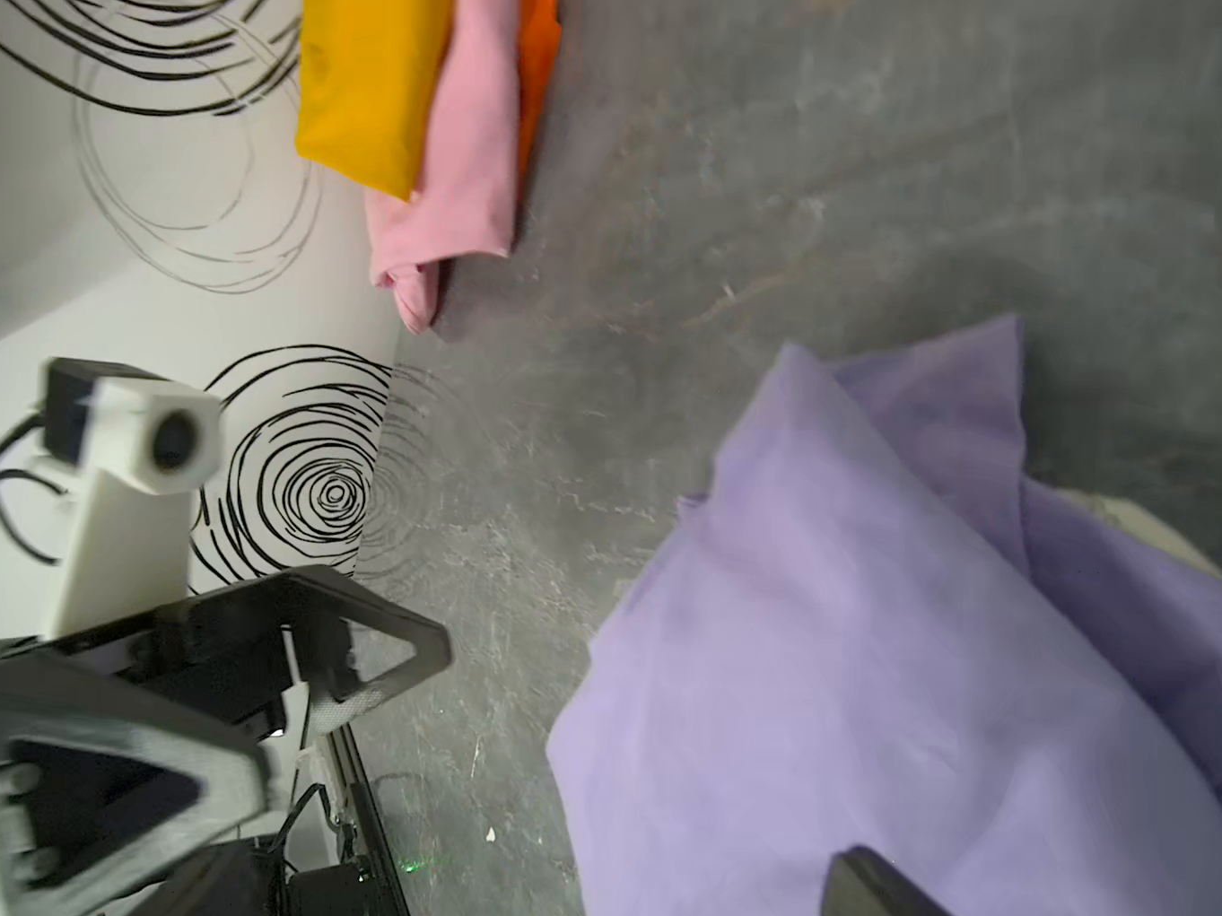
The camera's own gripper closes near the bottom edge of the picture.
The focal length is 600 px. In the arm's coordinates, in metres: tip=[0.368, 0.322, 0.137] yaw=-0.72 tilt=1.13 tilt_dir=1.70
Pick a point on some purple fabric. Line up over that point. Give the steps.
Purple fabric: at (898, 658)
Spot straight below the gripper: (844, 812)
Gap right in the picture ≈ 0.017 m
Gap up in the picture ≈ 0.032 m
Picture right, in the arm's axes = (cos(yaw), sin(yaw)) = (cos(-0.72), sin(-0.72)) = (0.752, -0.659)
Picture up, in the arm's axes = (-sin(yaw), cos(yaw)) = (0.659, 0.752)
Move = gap right * picture right + gap up * picture up = 0.017 * (0.752, -0.659) + 0.032 * (0.659, 0.752) = (0.034, 0.013) m
Goal = tip + move = (0.368, 0.322) + (0.034, 0.013) = (0.402, 0.335) m
Distance to move = sqrt(0.034^2 + 0.013^2) = 0.036 m
Lined up to begin with (within 0.02 m)? 0.036 >= 0.02, so no
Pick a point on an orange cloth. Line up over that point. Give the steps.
Orange cloth: at (533, 68)
Spot straight below the gripper: (844, 812)
Gap right in the picture ≈ -0.182 m
Gap up in the picture ≈ 0.362 m
Picture right, in the arm's axes = (cos(yaw), sin(yaw)) = (cos(-0.72), sin(-0.72)) = (0.752, -0.659)
Picture up, in the arm's axes = (-sin(yaw), cos(yaw)) = (0.659, 0.752)
Move = gap right * picture right + gap up * picture up = -0.182 * (0.752, -0.659) + 0.362 * (0.659, 0.752) = (0.102, 0.392) m
Goal = tip + move = (0.368, 0.322) + (0.102, 0.392) = (0.470, 0.714) m
Distance to move = sqrt(0.102^2 + 0.392^2) = 0.405 m
Lined up to begin with (within 0.02 m)? 0.405 >= 0.02, so no
